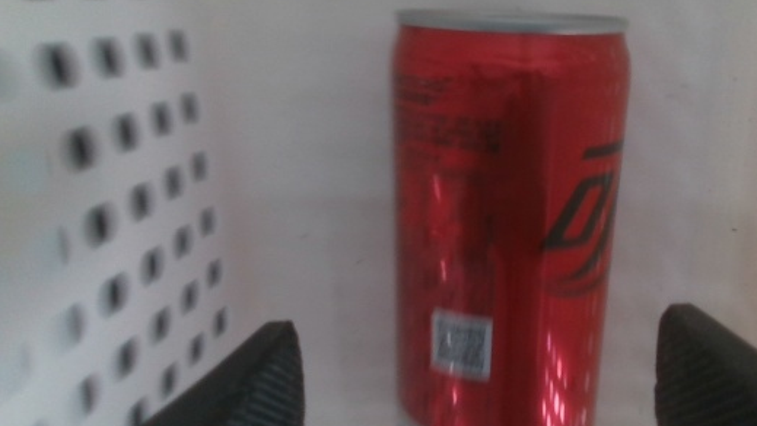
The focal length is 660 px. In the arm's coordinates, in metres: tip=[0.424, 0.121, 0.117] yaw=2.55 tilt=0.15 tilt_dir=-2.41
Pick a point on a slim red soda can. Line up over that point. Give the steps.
Slim red soda can: pixel (506, 226)
Spot straight below the gripper: (474, 289)
Offset right in the picture: about 0.008 m
Offset up in the picture: about 0.015 m
Picture right, in the arm's axes = (cos(yaw), sin(yaw)) = (cos(2.55), sin(2.55)) = (-0.830, 0.558)
Picture up, in the arm's axes = (-sin(yaw), cos(yaw)) = (-0.558, -0.830)
Move = offset right * picture right + offset up * picture up = 0.008 * (-0.830, 0.558) + 0.015 * (-0.558, -0.830) = (-0.015, -0.008) m
Goal = tip + move = (0.424, 0.121) + (-0.015, -0.008) = (0.409, 0.113) m
Length of the move = sqrt((-0.015)^2 + (-0.008)^2) = 0.017 m
Lined up already (within 0.02 m)? 0.017 < 0.02, so yes
